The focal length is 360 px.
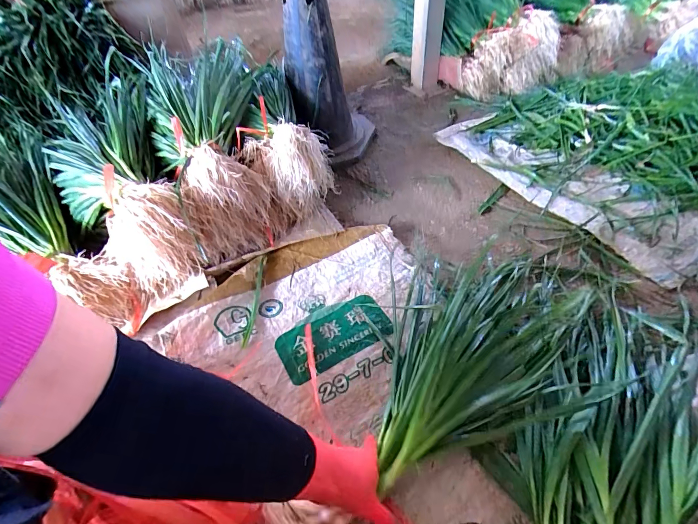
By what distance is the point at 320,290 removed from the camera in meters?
0.810

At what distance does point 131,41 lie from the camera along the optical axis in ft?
3.288

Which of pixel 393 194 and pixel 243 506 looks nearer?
pixel 243 506

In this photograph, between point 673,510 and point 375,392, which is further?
point 375,392

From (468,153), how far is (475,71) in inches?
17.81

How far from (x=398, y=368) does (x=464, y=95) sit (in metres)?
1.208

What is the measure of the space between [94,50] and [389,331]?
1.171 m

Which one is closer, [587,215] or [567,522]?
[567,522]

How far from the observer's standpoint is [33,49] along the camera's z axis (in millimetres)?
992

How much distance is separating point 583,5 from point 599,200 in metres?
1.224

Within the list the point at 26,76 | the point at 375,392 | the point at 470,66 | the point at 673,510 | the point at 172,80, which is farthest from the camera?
the point at 470,66

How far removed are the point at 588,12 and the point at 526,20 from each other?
1.770 feet

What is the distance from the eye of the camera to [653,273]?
79.2cm

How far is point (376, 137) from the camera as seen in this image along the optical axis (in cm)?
123.3

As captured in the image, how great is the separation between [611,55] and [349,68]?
1171 mm

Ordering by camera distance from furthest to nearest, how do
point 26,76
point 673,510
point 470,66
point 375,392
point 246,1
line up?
point 246,1 → point 470,66 → point 26,76 → point 375,392 → point 673,510

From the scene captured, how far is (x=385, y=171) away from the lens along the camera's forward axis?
1162 mm

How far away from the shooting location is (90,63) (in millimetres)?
1059

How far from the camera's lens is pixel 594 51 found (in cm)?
155.4

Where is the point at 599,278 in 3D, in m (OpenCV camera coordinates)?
(0.542, 0.035, 0.776)

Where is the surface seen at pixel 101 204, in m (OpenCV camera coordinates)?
(-0.536, -0.124, 0.777)

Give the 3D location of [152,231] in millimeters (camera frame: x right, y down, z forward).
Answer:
(-386, -60, 704)

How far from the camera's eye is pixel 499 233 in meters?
0.907
